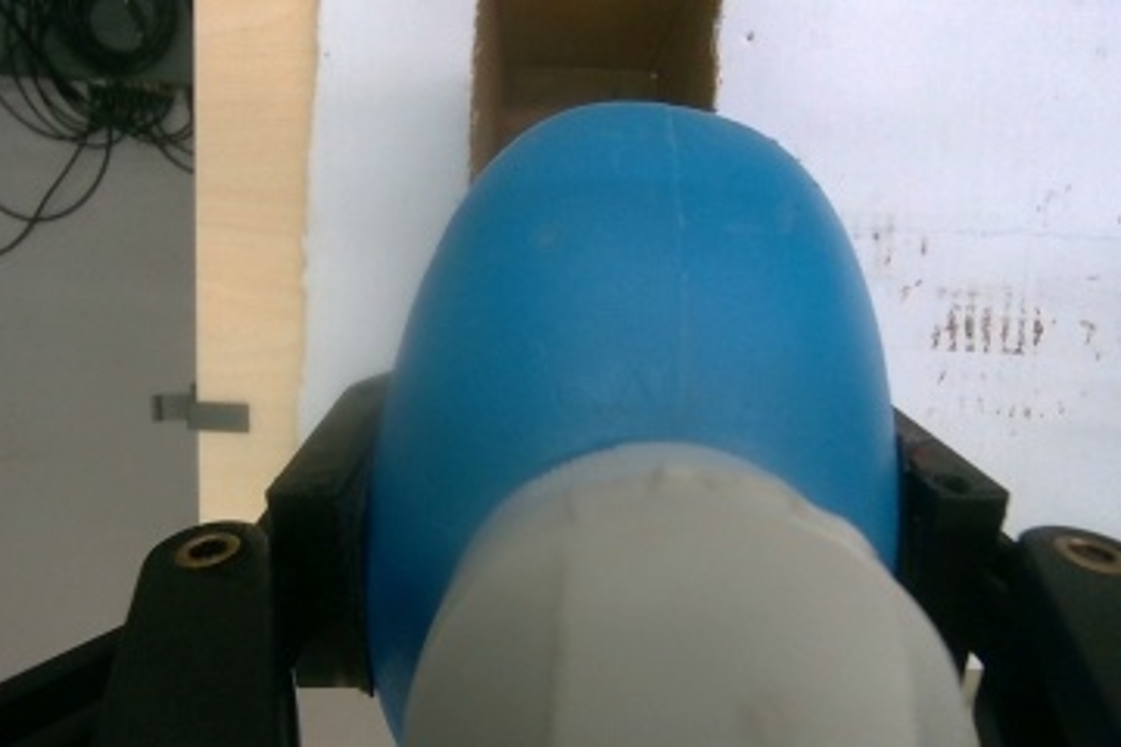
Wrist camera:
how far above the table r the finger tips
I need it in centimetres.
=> 35.4
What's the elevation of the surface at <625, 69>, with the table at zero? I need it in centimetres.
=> 1.6
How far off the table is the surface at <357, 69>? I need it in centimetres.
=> 0.0
